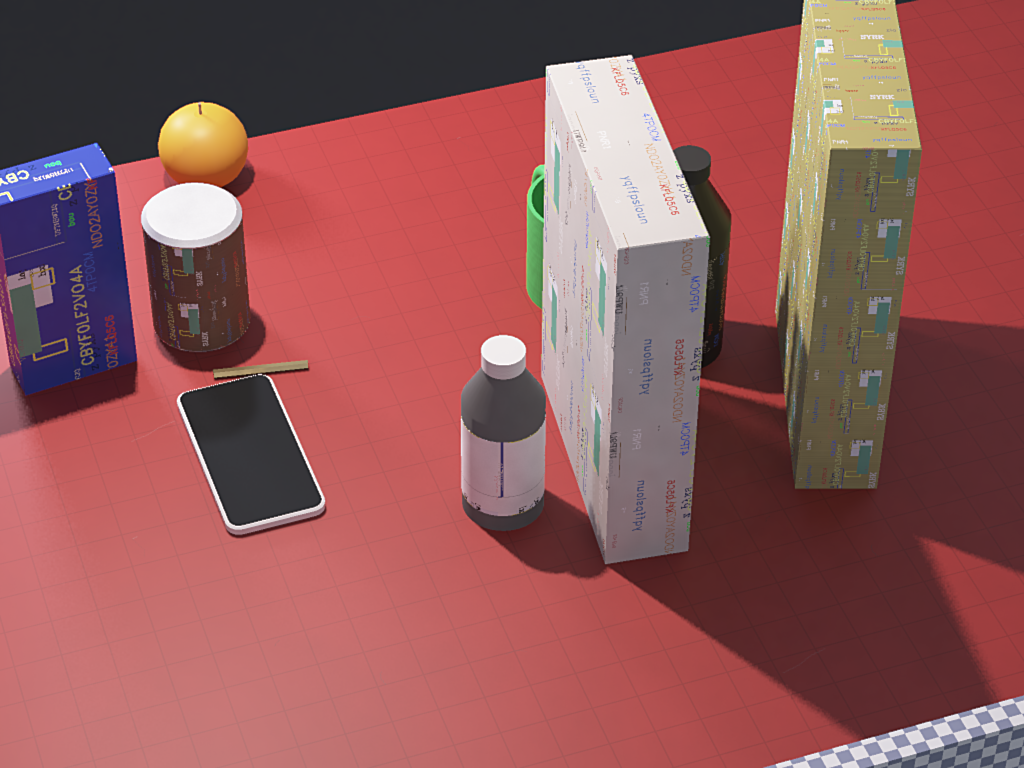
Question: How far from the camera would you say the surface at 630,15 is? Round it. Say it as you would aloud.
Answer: Three hundred sixty-eight centimetres.

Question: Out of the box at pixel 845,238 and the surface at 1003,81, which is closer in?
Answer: The box at pixel 845,238.

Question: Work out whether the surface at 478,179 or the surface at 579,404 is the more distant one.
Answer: The surface at 478,179.

